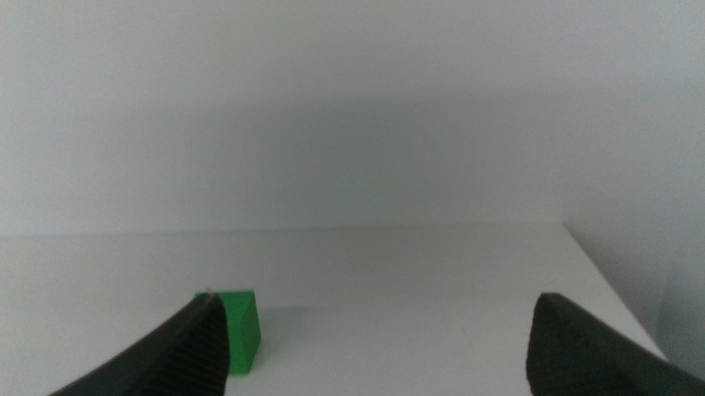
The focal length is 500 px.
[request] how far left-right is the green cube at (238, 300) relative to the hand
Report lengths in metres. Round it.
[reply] 0.10 to the left
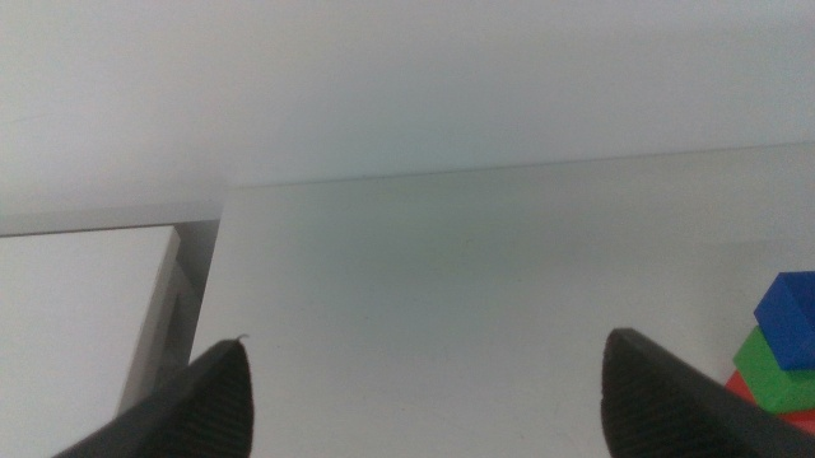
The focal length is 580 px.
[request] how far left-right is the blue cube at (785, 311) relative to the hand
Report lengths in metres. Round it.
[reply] 0.26 to the right
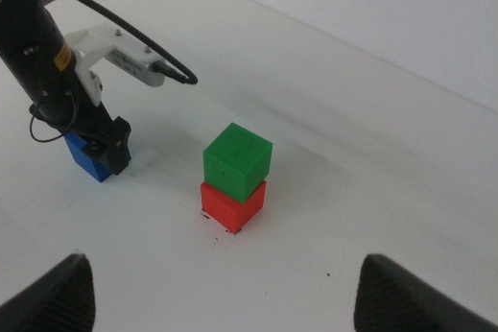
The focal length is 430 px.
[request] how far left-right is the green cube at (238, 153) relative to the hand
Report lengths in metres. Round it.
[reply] 0.03 to the right
